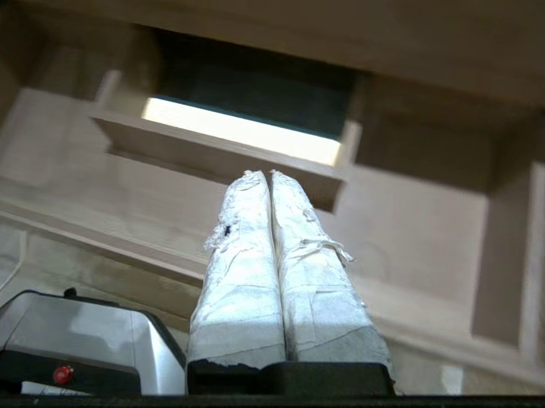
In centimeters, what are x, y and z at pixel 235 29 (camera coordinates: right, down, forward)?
(-4.9, -23.2, 49.7)

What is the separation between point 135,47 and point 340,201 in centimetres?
42.2

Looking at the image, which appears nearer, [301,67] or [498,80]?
[498,80]

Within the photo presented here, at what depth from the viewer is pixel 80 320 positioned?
0.558m

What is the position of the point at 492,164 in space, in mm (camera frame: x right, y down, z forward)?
(357, -65, 649)

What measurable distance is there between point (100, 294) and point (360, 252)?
0.551 meters

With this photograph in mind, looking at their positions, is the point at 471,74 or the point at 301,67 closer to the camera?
the point at 471,74

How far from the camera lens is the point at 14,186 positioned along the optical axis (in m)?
0.626

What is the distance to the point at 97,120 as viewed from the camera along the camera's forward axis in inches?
21.75

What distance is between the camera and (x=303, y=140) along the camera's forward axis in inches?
26.88

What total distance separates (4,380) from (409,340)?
56.3 centimetres

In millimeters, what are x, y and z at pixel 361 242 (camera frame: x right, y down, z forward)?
(140, 60, 611)

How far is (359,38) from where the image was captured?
469mm

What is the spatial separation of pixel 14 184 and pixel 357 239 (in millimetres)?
599

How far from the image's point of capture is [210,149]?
54.0cm

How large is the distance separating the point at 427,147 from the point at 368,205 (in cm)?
14.7

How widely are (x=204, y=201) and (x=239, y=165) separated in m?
0.097

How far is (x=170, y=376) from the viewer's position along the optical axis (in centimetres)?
55.7

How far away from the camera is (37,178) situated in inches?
24.72

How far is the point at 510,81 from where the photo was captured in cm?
48.6
